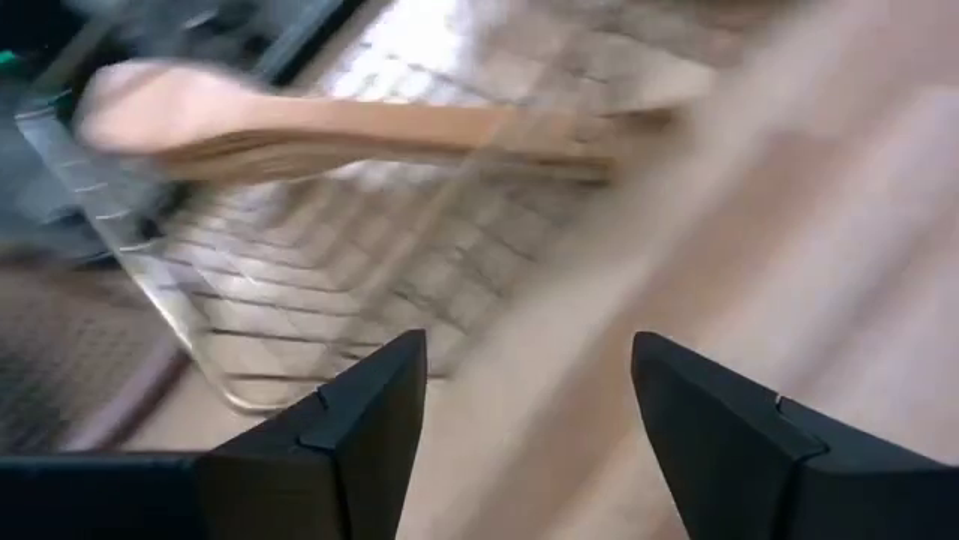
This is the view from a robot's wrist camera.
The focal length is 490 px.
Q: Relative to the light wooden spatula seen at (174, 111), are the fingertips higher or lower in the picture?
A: In the picture, the fingertips appear lower than the light wooden spatula seen at (174, 111).
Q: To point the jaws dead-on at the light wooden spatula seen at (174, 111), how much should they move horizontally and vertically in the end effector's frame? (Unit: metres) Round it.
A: The gripper should go 0.19 m left and 0.05 m up.
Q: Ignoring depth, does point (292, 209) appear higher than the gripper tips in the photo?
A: Yes.
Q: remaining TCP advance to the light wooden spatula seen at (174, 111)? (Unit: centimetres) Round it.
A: I'd say 21 cm.
